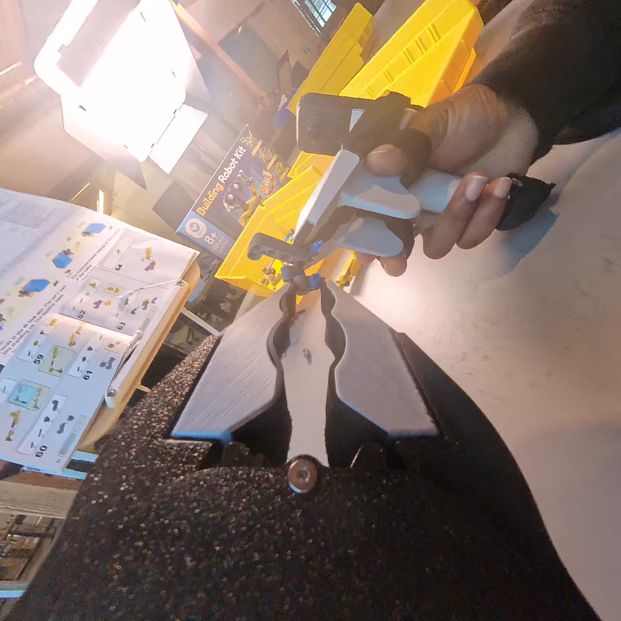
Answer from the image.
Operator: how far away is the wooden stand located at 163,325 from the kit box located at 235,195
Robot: 39.9 cm.
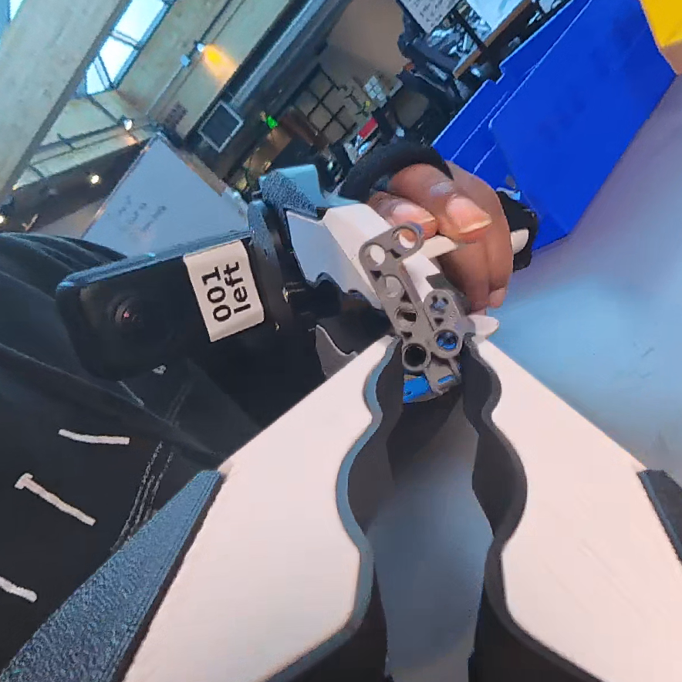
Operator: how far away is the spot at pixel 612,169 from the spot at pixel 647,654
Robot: 51.1 cm.
